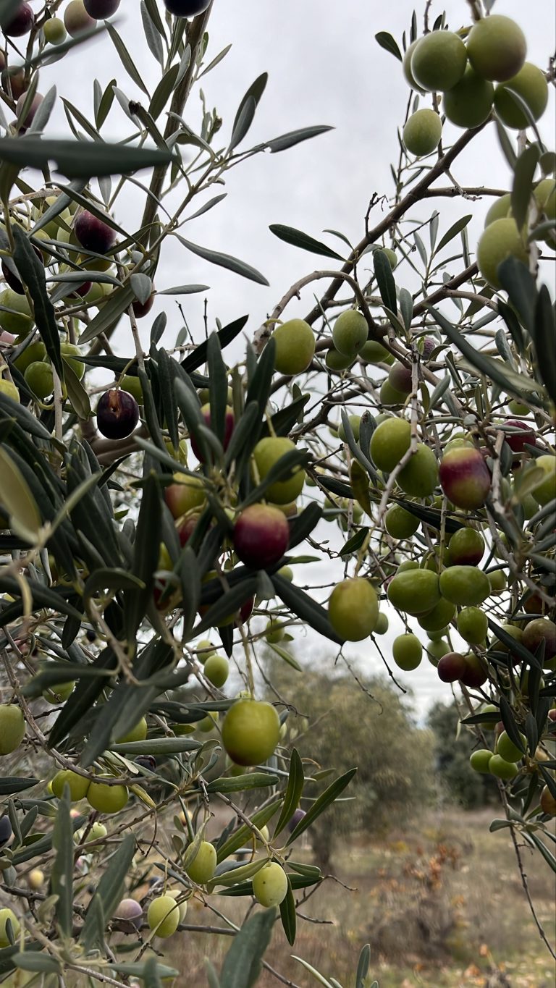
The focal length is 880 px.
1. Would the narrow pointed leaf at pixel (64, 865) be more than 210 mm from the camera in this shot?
Yes
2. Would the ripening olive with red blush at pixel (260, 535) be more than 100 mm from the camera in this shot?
Yes
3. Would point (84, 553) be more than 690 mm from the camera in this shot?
No
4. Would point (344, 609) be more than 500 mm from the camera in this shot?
No
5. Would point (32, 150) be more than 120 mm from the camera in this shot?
Yes
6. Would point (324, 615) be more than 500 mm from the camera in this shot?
No
